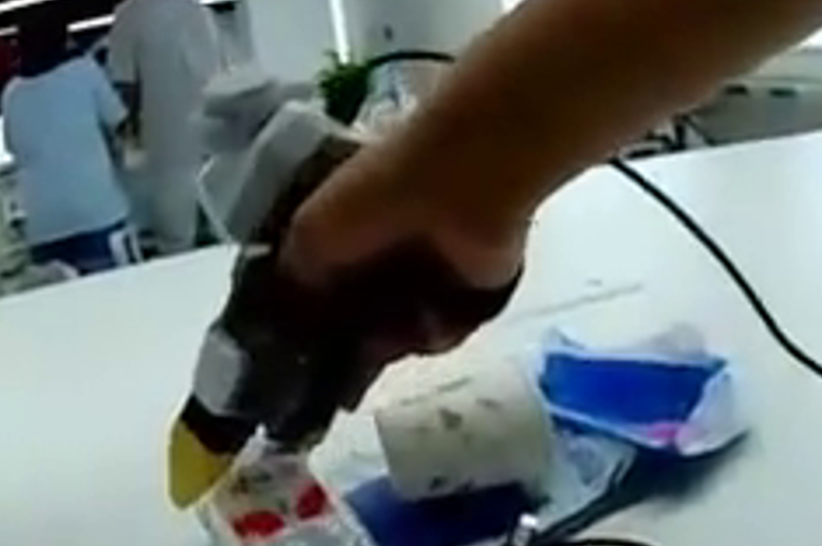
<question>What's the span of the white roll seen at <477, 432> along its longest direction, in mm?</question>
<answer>approx. 84 mm</answer>
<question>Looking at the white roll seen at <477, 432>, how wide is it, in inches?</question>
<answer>approx. 2.2 in</answer>
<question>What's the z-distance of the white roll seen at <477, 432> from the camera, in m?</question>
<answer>approx. 0.367 m</answer>
